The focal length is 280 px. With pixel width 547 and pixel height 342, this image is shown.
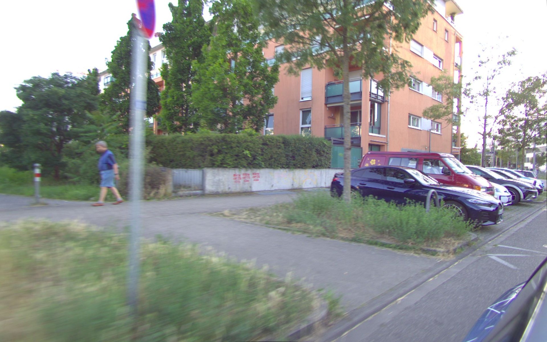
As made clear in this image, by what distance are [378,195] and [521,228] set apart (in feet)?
11.5

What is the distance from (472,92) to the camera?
46.6ft

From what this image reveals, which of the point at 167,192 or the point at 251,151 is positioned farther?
the point at 251,151

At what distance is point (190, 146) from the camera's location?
11245 millimetres

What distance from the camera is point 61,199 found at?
356 inches

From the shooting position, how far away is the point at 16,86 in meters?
11.8

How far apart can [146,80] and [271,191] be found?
10258 millimetres

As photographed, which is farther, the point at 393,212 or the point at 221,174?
the point at 221,174

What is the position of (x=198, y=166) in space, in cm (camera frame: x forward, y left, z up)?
(1102, 279, 4)

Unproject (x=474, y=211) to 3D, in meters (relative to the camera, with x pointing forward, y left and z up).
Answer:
(6.70, -4.84, -1.00)

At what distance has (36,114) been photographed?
1094 centimetres

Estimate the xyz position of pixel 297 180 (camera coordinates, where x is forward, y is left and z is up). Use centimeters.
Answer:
(1375, -136, -59)

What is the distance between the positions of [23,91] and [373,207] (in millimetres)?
14695

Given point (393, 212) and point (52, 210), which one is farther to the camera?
point (52, 210)

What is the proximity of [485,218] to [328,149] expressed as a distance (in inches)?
351

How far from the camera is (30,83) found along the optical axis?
11719 mm

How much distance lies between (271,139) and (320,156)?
12.0ft

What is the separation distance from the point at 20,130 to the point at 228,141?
777 centimetres

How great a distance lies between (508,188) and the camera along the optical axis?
10.6 m

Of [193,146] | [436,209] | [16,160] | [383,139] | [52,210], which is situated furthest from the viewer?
[383,139]

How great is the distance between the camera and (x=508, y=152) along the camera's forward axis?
4394cm

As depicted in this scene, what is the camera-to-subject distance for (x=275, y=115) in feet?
72.6

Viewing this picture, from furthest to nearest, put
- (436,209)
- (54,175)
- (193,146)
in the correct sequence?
(54,175) > (193,146) > (436,209)
